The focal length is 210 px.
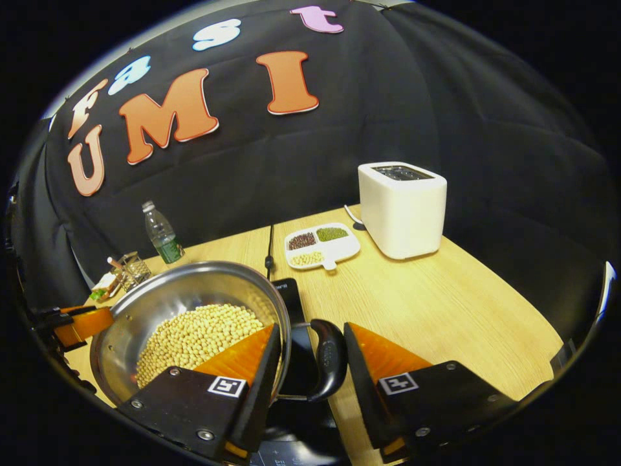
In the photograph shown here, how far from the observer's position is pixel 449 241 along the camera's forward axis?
40.0 centimetres

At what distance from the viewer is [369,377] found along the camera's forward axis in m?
0.073

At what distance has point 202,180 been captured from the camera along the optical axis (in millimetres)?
630

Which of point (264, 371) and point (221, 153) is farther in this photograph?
point (221, 153)

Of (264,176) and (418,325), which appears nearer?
(418,325)

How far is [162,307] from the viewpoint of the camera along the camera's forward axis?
228 mm

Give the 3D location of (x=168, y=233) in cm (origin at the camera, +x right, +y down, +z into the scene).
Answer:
(-35.0, -0.2, 42.3)

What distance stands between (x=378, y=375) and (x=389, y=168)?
0.446 m

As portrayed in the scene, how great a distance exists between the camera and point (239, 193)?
69.0cm

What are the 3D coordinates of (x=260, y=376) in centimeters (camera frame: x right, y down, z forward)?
(-2.5, 8.0, 7.7)

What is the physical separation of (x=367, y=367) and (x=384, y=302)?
23.6cm

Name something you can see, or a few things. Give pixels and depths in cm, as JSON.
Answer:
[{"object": "black cooktop", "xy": [300, 352], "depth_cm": 19.4}, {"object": "white toaster", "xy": [402, 207], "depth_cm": 31.8}, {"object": "pale wooden tabletop", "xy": [442, 310], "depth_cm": 24.7}]

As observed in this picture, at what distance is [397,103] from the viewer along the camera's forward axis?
603 mm

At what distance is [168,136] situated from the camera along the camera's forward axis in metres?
0.506

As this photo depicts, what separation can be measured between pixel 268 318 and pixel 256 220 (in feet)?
1.972

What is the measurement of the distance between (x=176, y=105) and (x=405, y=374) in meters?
0.843

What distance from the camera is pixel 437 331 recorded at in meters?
0.217

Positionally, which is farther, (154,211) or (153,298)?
(154,211)
